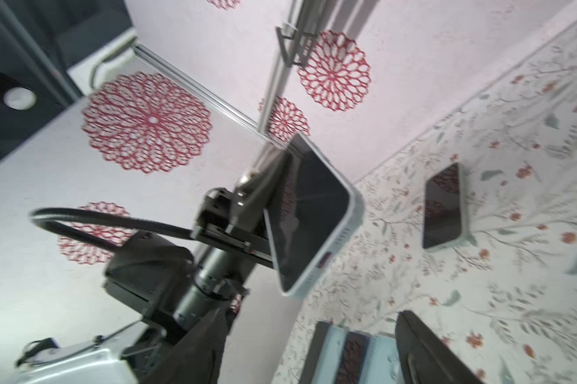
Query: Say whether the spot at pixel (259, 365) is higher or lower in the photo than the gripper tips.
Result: In the photo, the spot at pixel (259, 365) appears lower than the gripper tips.
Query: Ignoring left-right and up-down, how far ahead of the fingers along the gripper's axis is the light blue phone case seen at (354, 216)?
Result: I'd say 3.5 centimeters.
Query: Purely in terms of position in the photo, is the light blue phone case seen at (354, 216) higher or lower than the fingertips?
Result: In the photo, the light blue phone case seen at (354, 216) appears higher than the fingertips.
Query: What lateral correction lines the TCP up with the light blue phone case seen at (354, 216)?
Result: 2.2 centimeters to the right, more or less.
